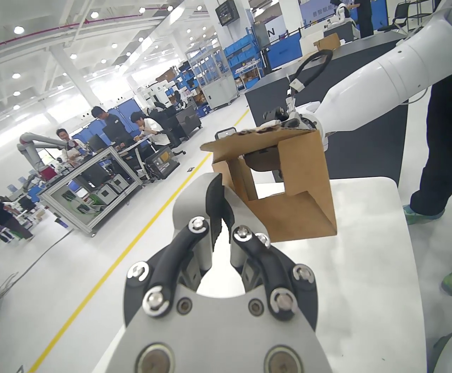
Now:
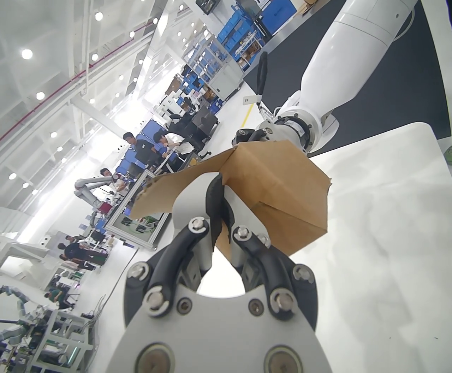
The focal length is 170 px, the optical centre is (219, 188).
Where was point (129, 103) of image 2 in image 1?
[113, 74]
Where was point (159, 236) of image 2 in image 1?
[102, 222]
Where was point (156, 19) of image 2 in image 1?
[171, 8]
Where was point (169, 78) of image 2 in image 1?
[164, 67]
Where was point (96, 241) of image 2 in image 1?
[23, 209]
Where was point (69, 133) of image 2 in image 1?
[34, 81]
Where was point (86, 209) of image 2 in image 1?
[21, 170]
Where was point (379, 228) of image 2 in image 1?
[344, 255]
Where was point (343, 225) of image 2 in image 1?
[312, 246]
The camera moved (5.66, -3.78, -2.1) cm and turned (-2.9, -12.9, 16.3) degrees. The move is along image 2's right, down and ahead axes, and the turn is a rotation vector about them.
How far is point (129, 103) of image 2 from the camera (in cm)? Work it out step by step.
Match in image 1: (113, 74)
Lens distortion: too large to triangulate
Estimated depth ≈ 629.2 cm
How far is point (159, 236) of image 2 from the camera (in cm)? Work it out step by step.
Match in image 1: (102, 222)
Lens distortion: small
Without the rotation = (102, 222) rotated by (2.9, 12.9, -16.3) degrees = (163, 233)
Shift in x = 163 − 159 = 4 px, too small to triangulate
Estimated depth ≈ 312.7 cm
